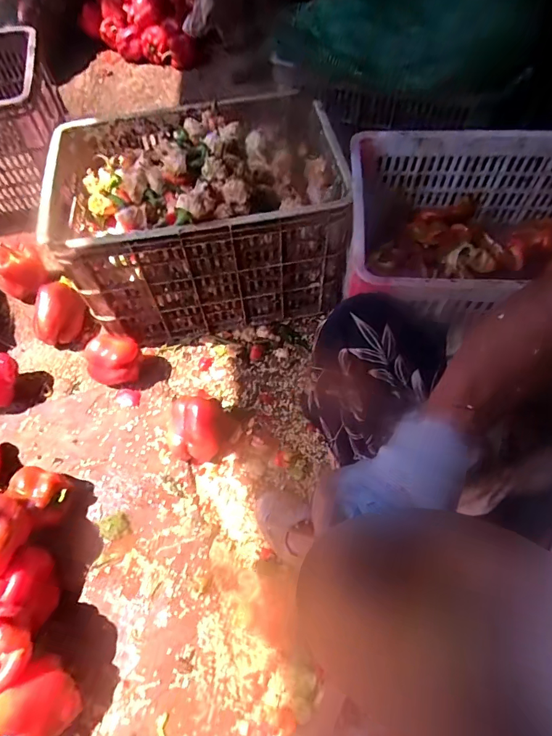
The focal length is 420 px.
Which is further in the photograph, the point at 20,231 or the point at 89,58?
the point at 89,58

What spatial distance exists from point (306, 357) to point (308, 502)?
0.979 feet

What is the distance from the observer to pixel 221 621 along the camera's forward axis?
2.120ft

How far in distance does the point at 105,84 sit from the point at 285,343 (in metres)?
1.277

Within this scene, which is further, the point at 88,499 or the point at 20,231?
the point at 20,231

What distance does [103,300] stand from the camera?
78.8cm

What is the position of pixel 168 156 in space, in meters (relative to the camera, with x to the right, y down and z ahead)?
(-0.183, -0.361, 0.717)

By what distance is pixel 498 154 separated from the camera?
782 mm

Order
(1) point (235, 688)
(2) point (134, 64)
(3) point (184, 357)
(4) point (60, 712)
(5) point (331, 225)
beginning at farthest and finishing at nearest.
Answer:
(2) point (134, 64) → (3) point (184, 357) → (5) point (331, 225) → (1) point (235, 688) → (4) point (60, 712)

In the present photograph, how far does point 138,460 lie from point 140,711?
364 mm

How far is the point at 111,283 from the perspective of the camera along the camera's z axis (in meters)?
0.751

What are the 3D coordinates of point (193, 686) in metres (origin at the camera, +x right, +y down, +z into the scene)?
(-0.117, 0.453, 0.598)

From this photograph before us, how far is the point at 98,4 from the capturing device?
1524 millimetres

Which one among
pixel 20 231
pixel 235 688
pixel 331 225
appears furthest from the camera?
pixel 20 231

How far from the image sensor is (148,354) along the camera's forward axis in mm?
905

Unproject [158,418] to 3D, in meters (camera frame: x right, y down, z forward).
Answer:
(-0.227, 0.097, 0.811)

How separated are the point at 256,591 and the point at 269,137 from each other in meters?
0.895

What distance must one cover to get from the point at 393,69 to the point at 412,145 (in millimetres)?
208

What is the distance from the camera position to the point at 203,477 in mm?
761

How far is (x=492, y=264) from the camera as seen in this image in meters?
0.764

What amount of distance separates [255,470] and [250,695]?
32.5 centimetres

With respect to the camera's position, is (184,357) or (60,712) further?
(184,357)

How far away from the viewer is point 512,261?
2.537 ft
